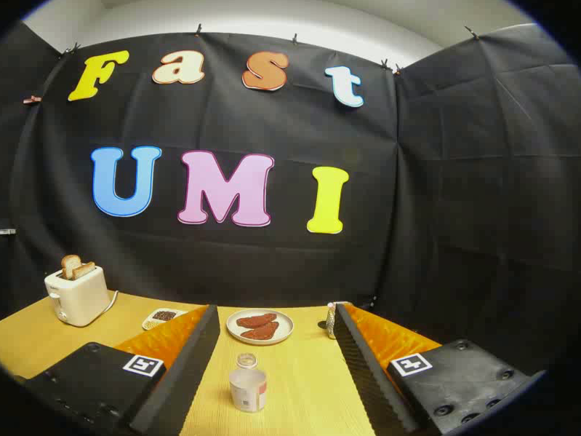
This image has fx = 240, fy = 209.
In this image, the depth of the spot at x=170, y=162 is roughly 78 centimeters.
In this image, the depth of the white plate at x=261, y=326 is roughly 63 centimeters.
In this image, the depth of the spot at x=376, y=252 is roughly 101 centimeters.
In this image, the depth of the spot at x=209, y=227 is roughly 83 centimeters.
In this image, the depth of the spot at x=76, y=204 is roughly 68 centimeters.
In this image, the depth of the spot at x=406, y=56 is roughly 104 centimeters.
